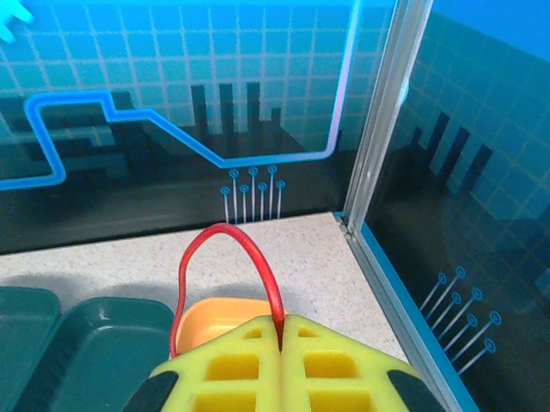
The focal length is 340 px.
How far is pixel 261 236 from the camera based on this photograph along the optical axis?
68.3cm

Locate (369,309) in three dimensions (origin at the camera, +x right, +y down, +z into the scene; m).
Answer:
(0.160, 0.171, 0.573)

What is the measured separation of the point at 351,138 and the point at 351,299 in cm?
29.6

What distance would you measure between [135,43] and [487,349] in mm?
627

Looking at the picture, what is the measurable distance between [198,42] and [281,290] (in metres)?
0.41

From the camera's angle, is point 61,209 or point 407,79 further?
point 61,209

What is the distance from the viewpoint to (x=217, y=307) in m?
0.51

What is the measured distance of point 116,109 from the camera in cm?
50.0

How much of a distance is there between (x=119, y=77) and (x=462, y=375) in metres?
0.66

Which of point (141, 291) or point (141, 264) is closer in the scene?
point (141, 291)

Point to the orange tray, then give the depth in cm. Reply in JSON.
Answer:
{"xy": [215, 311], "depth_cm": 50.9}

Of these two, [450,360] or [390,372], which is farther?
[450,360]

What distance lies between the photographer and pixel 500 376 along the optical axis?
1.409 feet

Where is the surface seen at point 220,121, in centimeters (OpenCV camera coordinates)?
(-9.2, -14.5, 55.2)

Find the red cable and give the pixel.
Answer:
(225, 232)

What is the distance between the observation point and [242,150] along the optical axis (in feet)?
1.97

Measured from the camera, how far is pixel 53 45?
0.43 m

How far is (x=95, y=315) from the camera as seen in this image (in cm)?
50.1

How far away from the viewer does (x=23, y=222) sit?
587 millimetres
